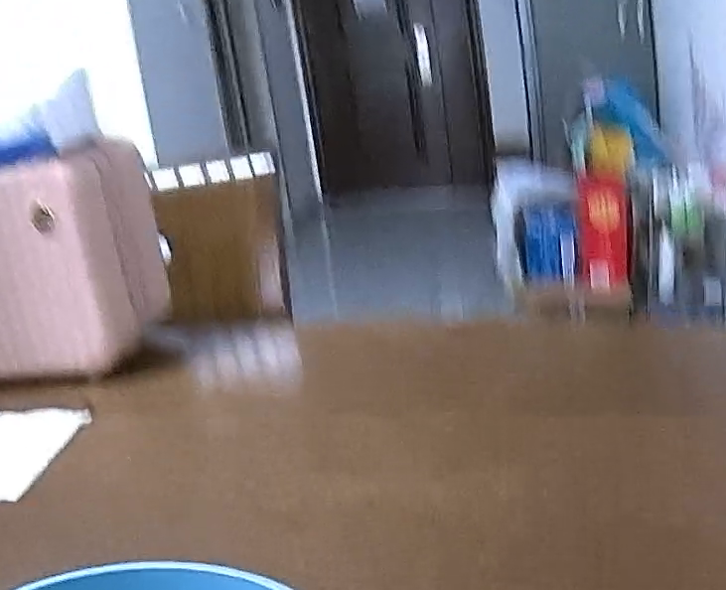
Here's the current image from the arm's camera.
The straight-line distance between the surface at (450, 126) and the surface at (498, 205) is 2.47 m.
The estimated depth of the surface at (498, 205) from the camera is 2.40 m.
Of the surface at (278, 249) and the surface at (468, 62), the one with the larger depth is the surface at (468, 62).
